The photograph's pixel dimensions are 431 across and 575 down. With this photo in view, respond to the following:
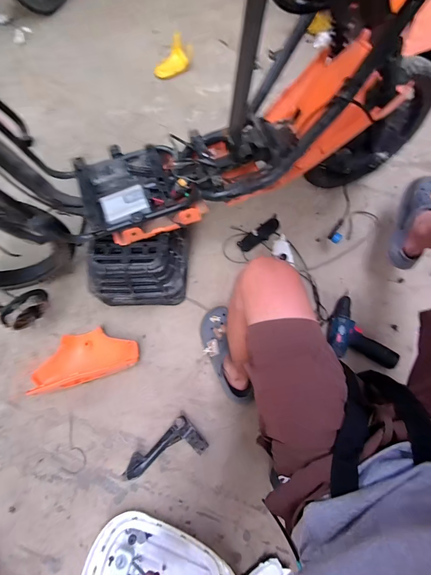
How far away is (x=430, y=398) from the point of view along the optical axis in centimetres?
41.6

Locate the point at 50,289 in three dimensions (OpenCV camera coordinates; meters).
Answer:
(-0.523, 0.007, 0.937)

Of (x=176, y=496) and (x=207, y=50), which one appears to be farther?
(x=207, y=50)

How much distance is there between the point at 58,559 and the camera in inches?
28.17

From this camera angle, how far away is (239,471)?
765mm

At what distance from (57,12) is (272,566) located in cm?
224.8

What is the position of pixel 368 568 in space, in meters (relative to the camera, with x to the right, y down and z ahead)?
(0.139, 0.255, 0.268)

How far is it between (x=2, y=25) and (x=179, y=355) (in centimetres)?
170.2

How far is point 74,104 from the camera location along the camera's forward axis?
119.0cm

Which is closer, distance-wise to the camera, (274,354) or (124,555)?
(274,354)

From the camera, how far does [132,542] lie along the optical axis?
2.303 feet

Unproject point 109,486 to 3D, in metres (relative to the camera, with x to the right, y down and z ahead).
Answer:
(-0.275, 0.514, 0.763)

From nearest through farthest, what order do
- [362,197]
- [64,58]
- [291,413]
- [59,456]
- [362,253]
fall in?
1. [291,413]
2. [59,456]
3. [362,253]
4. [362,197]
5. [64,58]

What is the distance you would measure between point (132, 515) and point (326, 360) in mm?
640

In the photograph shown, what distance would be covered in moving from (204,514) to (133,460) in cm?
22.1

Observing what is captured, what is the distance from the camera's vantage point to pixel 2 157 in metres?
0.52

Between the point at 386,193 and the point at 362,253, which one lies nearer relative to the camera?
the point at 362,253

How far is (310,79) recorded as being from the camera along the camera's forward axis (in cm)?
76.2

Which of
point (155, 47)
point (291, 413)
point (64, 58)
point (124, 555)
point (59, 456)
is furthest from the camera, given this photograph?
point (155, 47)

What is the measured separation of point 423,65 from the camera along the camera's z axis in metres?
0.70

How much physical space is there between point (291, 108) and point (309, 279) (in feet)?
1.57

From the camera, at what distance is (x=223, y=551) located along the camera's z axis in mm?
706

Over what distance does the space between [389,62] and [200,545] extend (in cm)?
108.6
